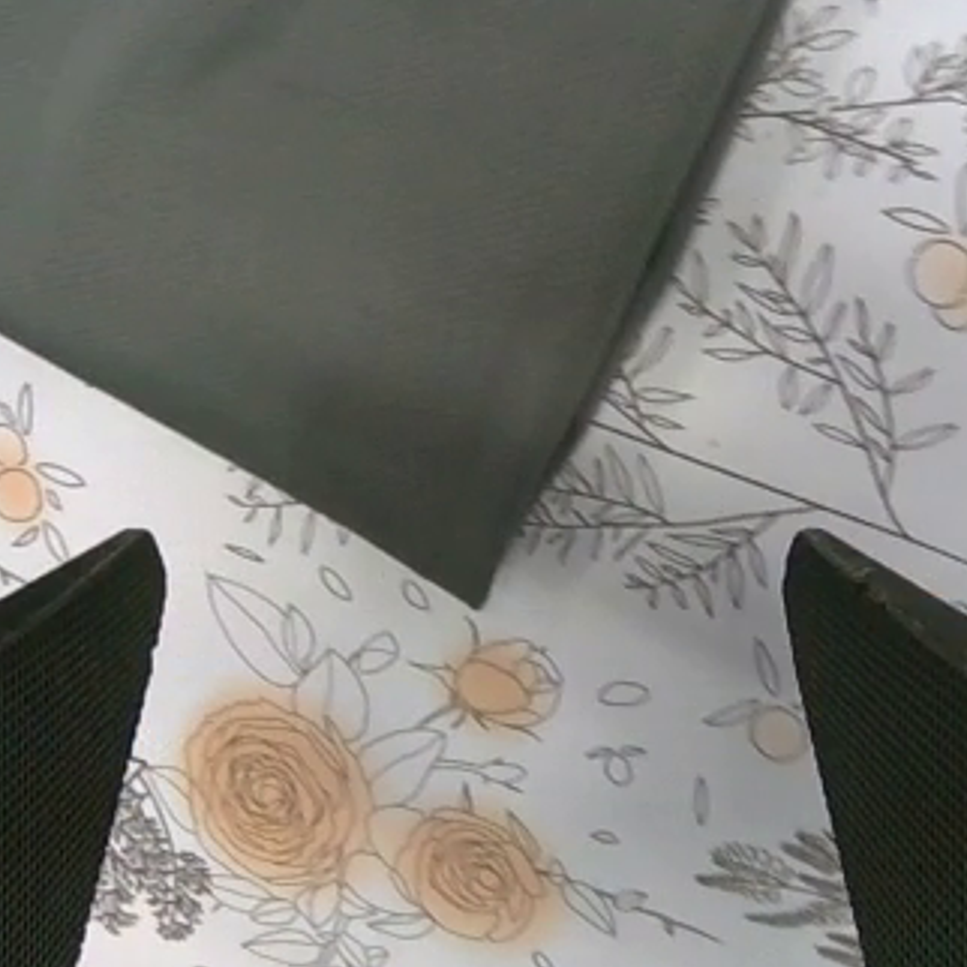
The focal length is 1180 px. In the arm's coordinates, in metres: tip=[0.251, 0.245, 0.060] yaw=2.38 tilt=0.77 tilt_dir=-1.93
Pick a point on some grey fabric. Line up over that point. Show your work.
Grey fabric: at (271, 34)
Going straight down, the gripper lands at: (574, 477)
Error right in the image ≈ -0.053 m
Error up in the image ≈ 0.071 m
Image right, in the arm's axes = (cos(yaw), sin(yaw)) = (cos(2.38), sin(2.38)) = (-0.724, 0.690)
Image up, in the arm's axes = (-sin(yaw), cos(yaw)) = (-0.690, -0.724)
Move = error right × image right + error up × image up = -0.053 × (-0.724, 0.690) + 0.071 × (-0.690, -0.724) = (-0.011, -0.088) m
New position = tip + move = (0.251, 0.245) + (-0.011, -0.088) = (0.240, 0.157) m
Length of the move = √((-0.011)² + (-0.088)²) = 0.089 m
Already lined up (within 0.02 m)? 0.089 ≥ 0.02, so no
